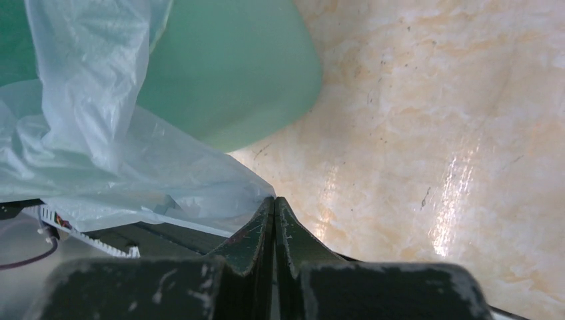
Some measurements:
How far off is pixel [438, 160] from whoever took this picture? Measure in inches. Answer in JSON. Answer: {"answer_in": 11.7}
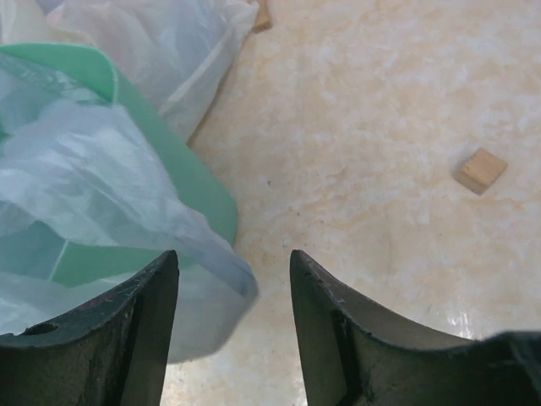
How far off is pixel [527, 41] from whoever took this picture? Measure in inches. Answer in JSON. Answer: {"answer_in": 16.8}
